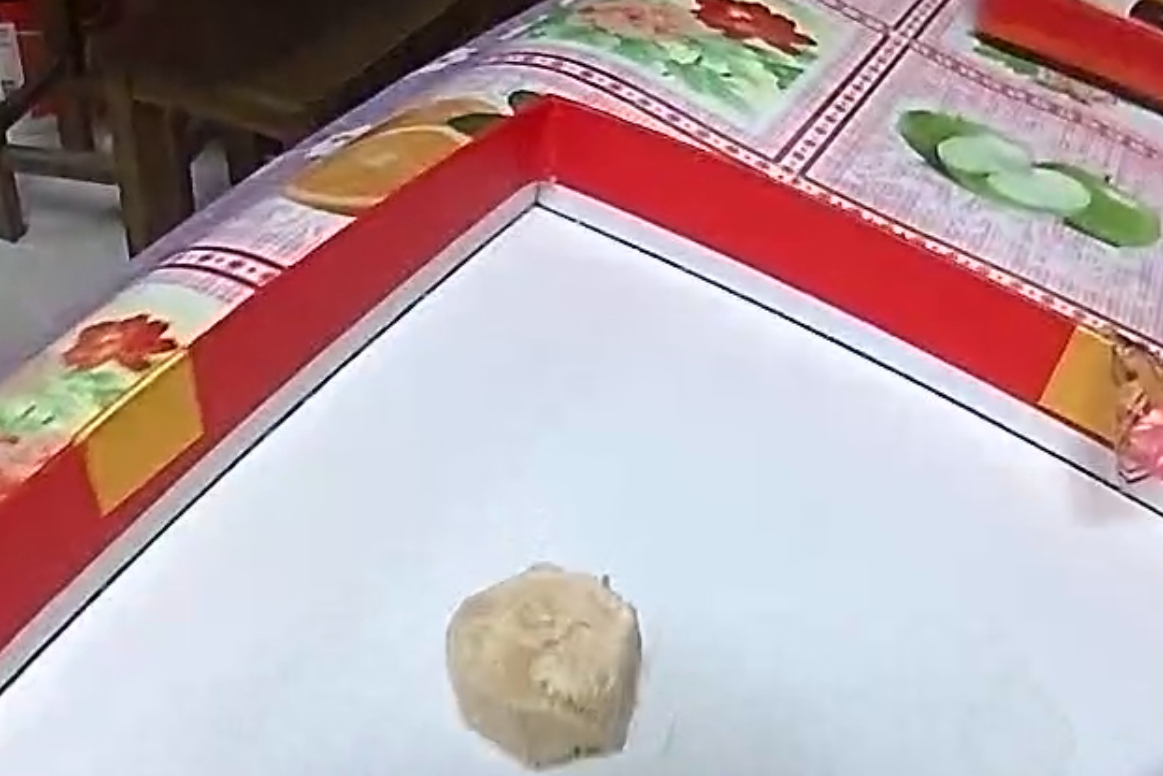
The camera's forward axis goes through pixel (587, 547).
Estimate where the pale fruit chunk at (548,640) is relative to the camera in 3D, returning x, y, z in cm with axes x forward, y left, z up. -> [15.0, 0.4, -1.0]
